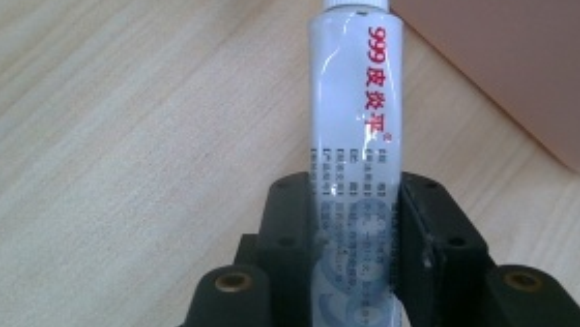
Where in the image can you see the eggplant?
The camera can't see the eggplant from here.

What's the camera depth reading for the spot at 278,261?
Approximately 3.0 inches.

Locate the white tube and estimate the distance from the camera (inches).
357,141, 3.8 inches

